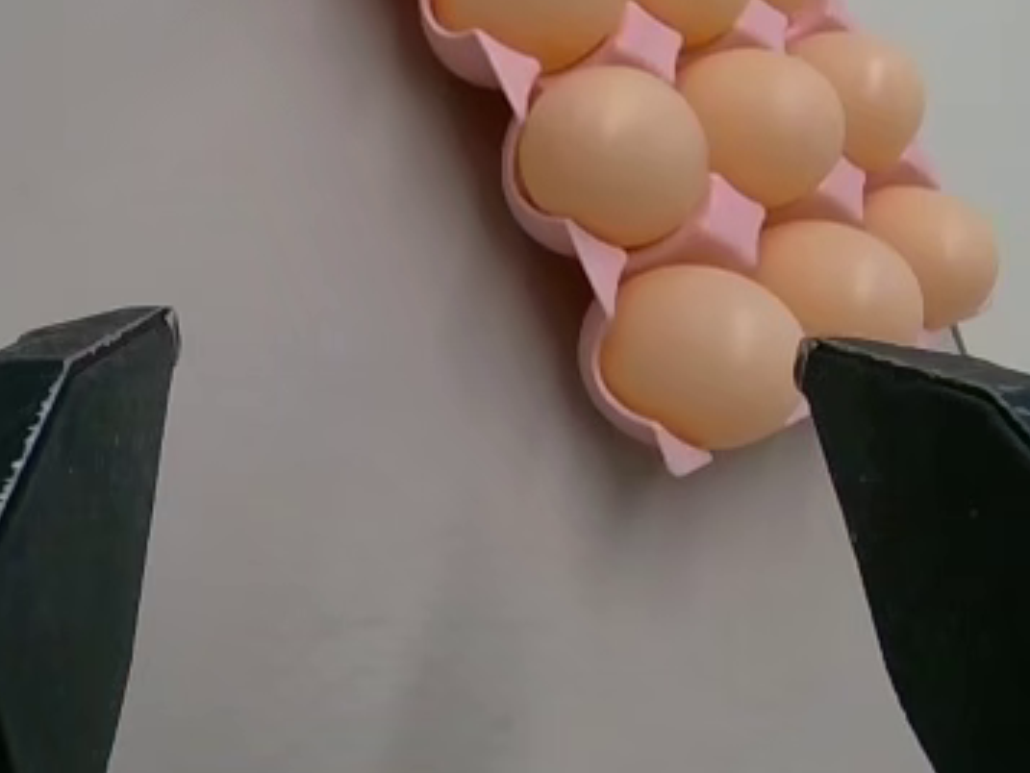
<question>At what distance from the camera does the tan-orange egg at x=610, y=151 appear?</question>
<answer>About 0.244m</answer>
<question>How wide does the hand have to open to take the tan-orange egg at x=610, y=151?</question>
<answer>About 0.043m</answer>
